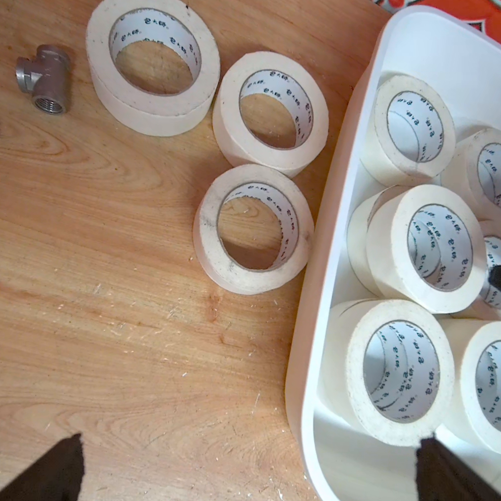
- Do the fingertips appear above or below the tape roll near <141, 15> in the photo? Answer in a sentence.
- In the photo, the fingertips are below the tape roll near <141, 15>.
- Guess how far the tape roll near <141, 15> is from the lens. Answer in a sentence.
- I'd estimate 30.8 cm.
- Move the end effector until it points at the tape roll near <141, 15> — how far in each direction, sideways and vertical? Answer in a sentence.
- That's 9.5 cm left and 14.2 cm up.
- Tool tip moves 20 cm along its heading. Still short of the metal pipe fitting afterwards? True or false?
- True.
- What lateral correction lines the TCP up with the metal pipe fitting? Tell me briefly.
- 16.9 cm left, roughly.
